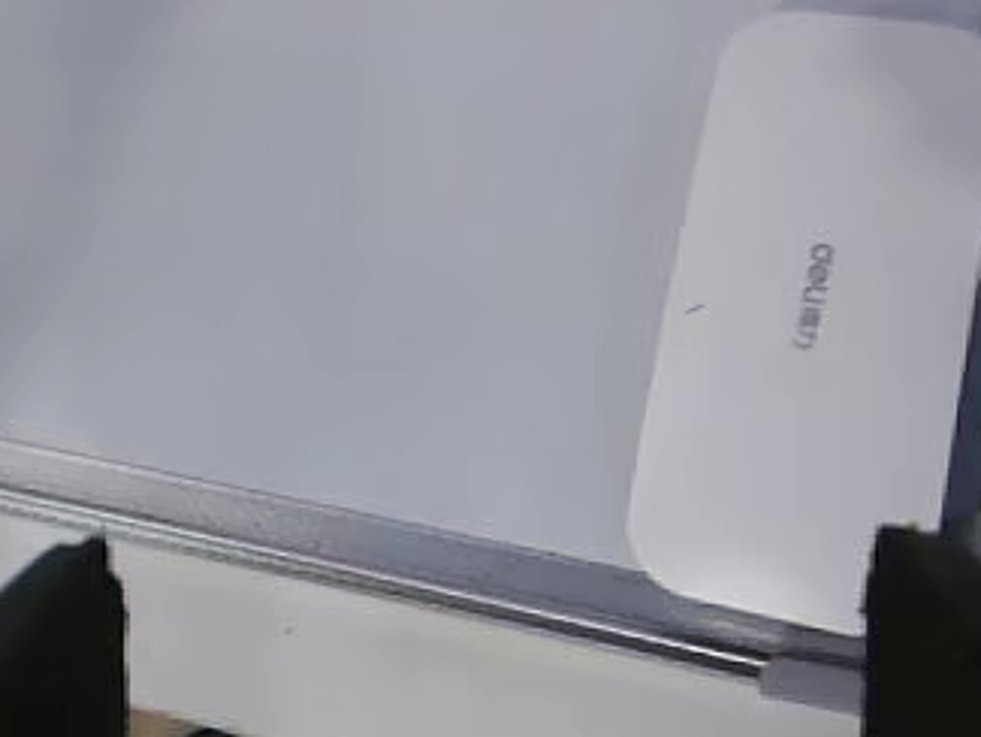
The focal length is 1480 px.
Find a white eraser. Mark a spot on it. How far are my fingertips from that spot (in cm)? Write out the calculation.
Where the fingertips would meet: at (485, 627), depth ≈ 12.1 cm
White eraser: at (798, 433), depth ≈ 30.3 cm
Forward = object depth - fingertip depth = 30.3 - 12.1 = 18.2 cm
Right of the fingertips ≈ 6.2 cm
Down from the fingertips ≈ -0.1 cm
Straight-line distance = √(forward² + right² + down²) = √(18.2² + 6.2² + (-0.1)²) = 19.2 cm
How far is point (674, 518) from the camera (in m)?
0.305
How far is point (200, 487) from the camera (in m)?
0.369
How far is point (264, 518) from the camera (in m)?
0.363
